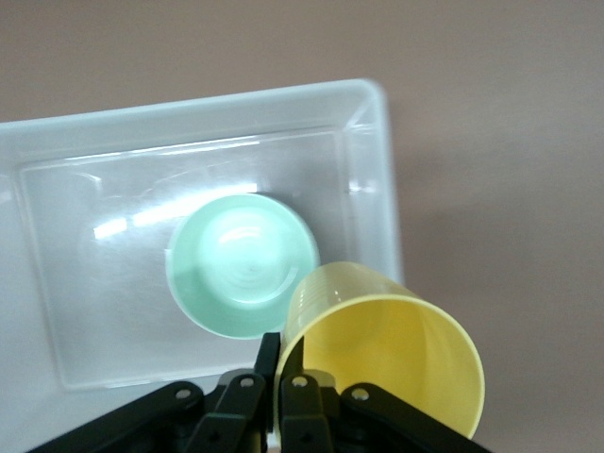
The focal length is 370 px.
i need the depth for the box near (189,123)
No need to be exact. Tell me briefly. The camera is 0.27 m from the box near (189,123).
